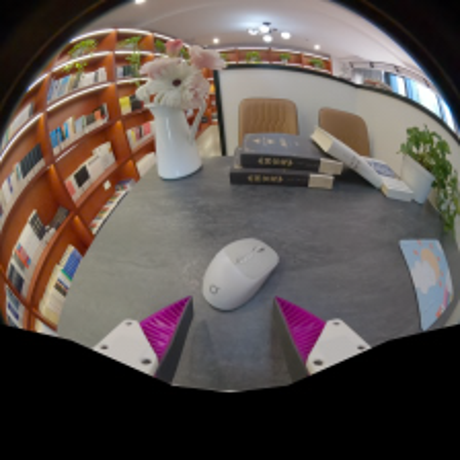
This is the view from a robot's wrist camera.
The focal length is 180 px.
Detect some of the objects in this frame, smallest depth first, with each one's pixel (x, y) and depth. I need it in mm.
white computer mouse: [241, 267]; 195 mm
white book: [333, 146]; 315 mm
thick black book: [259, 150]; 361 mm
thick black book: [239, 175]; 375 mm
white pitcher vase: [177, 155]; 405 mm
brown chair: [352, 130]; 765 mm
brown chair: [255, 116]; 1037 mm

